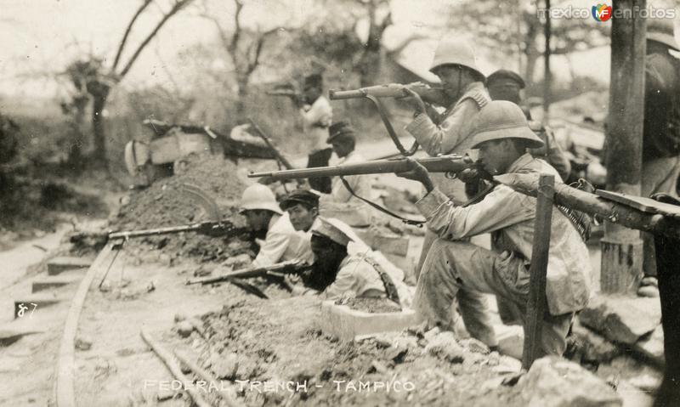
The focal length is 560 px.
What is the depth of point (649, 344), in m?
4.188
